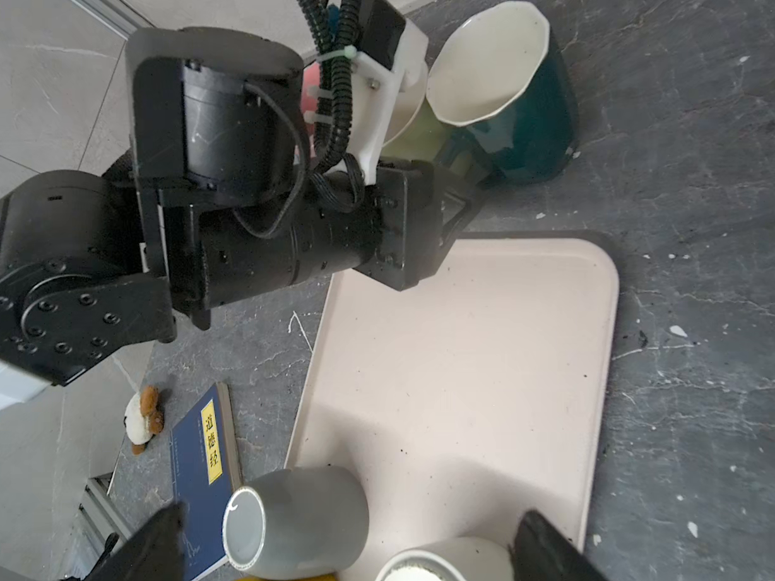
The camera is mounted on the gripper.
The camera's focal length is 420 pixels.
Prompt: Which way, left or right, would I slide the gripper in a photo edit to move it away from the teal mug?
Response: Left.

Prompt: Which direction, right or left, in the camera's frame, would you tell someone to slide the teal mug so it sits level with the gripper side to side?
Response: Left.

